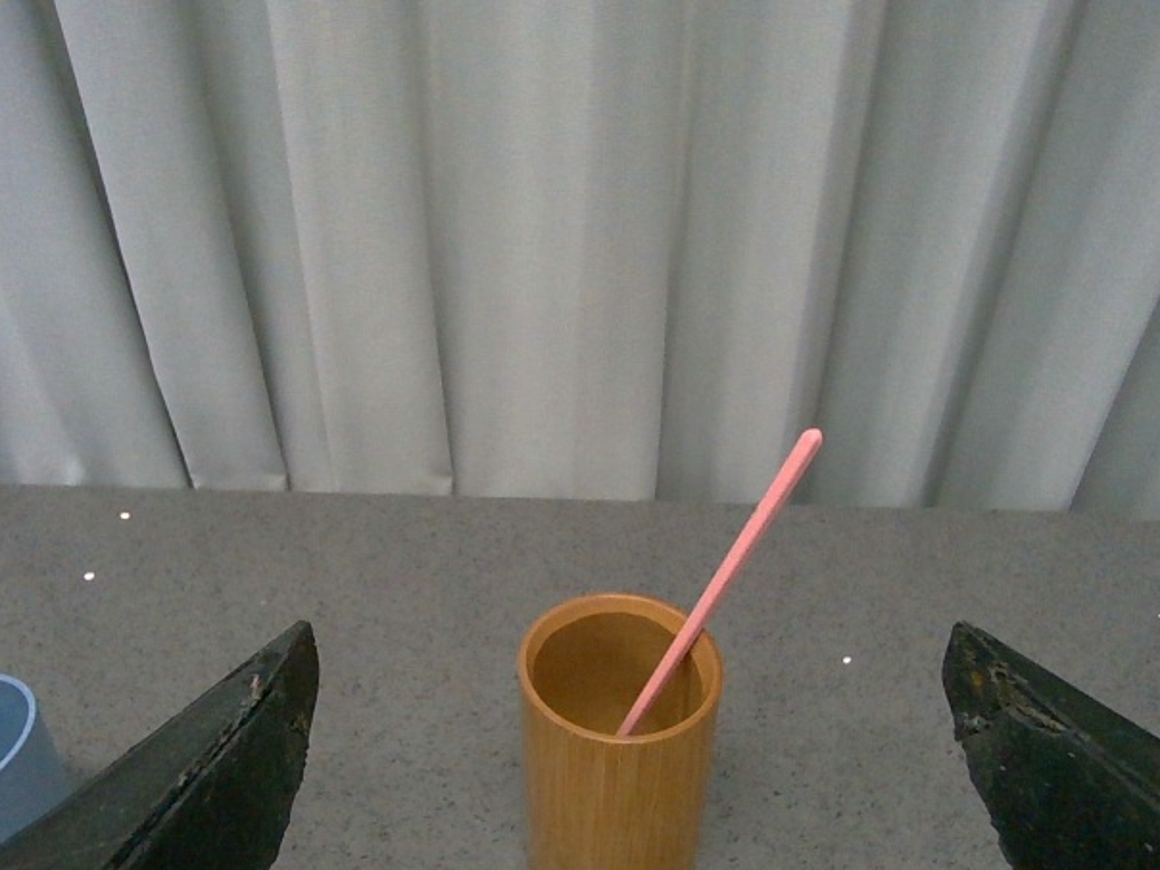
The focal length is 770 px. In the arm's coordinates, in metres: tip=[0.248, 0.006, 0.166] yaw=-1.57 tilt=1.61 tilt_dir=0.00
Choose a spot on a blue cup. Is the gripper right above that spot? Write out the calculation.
Blue cup: at (0, 769)
Going straight down, the gripper lands: below the picture
Offset right in the picture: about -0.223 m
Offset up in the picture: about 0.123 m
Picture right, in the arm's axes = (cos(yaw), sin(yaw)) = (cos(-1.57), sin(-1.57)) = (0.001, -1.000)
Picture up, in the arm's axes = (-sin(yaw), cos(yaw)) = (1.000, 0.001)
Move = offset right * picture right + offset up * picture up = -0.223 * (0.001, -1.000) + 0.123 * (1.000, 0.001) = (0.123, 0.223) m
New position = tip + move = (0.248, 0.006) + (0.123, 0.223) = (0.371, 0.229) m
Distance to move = sqrt(0.123^2 + 0.223^2) = 0.255 m
Lined up (within 0.02 m)? 0.255 >= 0.02, so no
